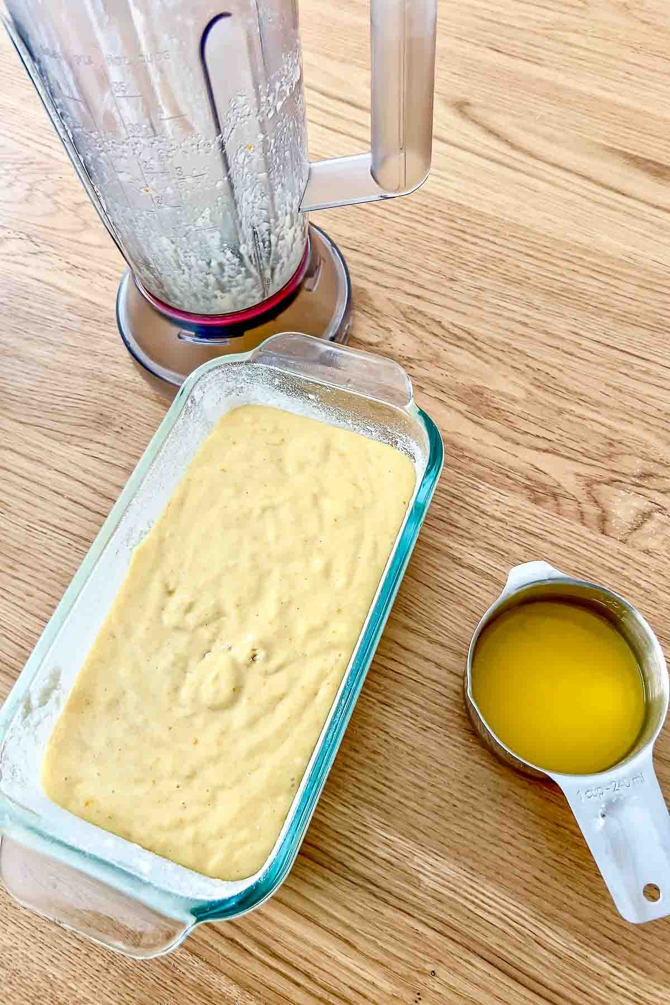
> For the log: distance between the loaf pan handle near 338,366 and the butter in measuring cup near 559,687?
180 millimeters
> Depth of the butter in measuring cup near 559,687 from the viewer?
517 millimeters
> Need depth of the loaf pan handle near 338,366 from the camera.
574 millimeters
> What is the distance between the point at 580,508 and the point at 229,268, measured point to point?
200 millimeters
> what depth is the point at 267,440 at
570 millimeters
